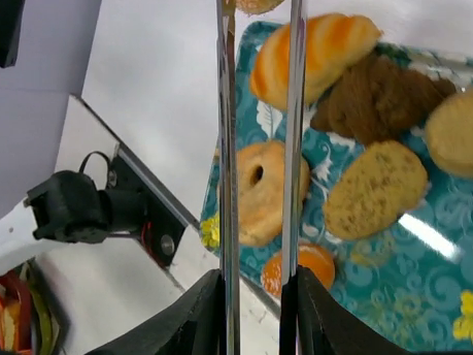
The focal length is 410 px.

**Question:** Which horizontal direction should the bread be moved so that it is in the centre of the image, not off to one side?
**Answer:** left

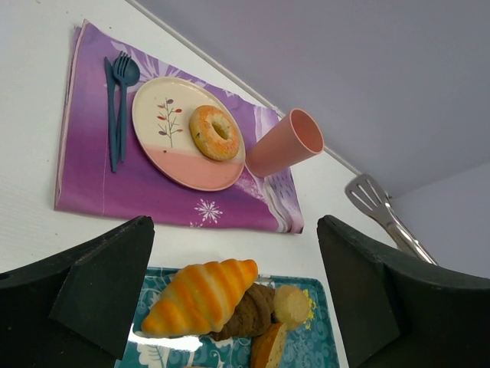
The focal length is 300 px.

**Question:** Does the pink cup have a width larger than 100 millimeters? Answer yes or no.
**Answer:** no

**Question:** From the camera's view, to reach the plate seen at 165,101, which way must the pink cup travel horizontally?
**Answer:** left

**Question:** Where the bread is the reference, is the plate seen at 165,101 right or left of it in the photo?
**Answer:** left

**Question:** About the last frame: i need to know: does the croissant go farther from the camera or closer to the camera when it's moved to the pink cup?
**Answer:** farther

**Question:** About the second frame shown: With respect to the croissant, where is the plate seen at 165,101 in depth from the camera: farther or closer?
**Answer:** farther

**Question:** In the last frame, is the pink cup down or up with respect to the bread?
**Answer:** up

